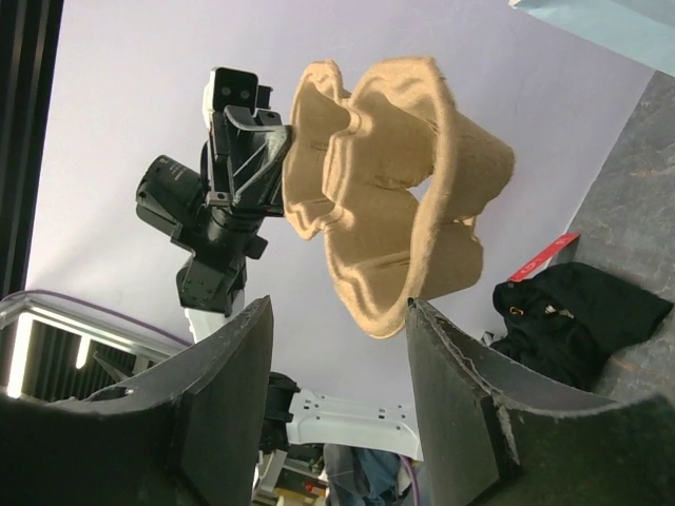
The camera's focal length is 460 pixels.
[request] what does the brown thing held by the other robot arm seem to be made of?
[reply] molded paper pulp
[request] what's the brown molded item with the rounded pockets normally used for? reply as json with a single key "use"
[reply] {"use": "carrying several cups of drinks at once"}
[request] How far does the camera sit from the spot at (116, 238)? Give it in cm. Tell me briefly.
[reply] Looks like 90.8 centimeters.
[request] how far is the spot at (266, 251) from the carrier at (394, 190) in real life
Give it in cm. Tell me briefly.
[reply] Close to 68.6 centimeters.
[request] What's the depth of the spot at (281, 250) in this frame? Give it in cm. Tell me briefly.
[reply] Estimated at 88.6 centimeters.
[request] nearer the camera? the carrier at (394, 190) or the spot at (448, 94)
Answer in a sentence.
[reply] Pretty sure it's the spot at (448, 94).
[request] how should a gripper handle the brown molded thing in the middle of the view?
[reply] pinch it lightly by the rim so it doesn't bend or get crushed.
